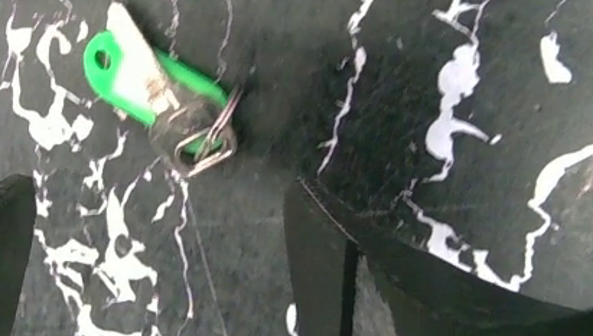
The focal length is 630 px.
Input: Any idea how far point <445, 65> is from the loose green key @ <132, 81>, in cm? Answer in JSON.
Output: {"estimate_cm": 8.4}
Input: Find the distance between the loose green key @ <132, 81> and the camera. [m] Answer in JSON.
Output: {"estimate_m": 0.175}
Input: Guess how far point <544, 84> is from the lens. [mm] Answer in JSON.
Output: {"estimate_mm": 149}
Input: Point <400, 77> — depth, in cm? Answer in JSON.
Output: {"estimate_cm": 15.7}
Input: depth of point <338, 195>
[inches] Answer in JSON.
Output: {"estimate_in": 6.8}
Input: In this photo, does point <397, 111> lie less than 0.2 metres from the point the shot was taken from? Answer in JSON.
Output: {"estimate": true}
